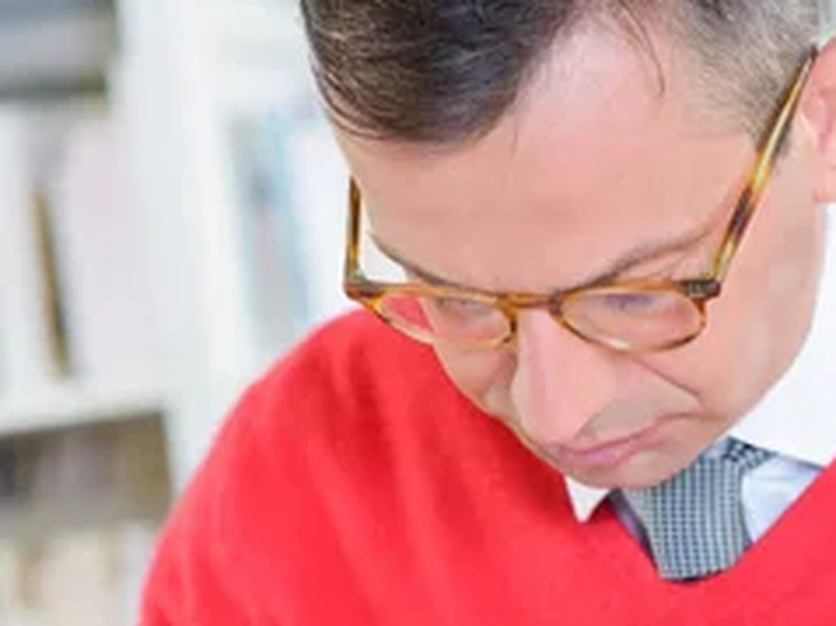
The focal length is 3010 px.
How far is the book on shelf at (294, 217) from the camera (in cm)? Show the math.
Edge pixels: (271, 107), (295, 341)
True span: about 19.9 cm
Apparent span = sqrt((295 - 271)^2 + (341 - 107)^2) = 235 px
Depth = focal length * true span / apparent span = 3010 * 19.9 / 235 = 254.9 cm
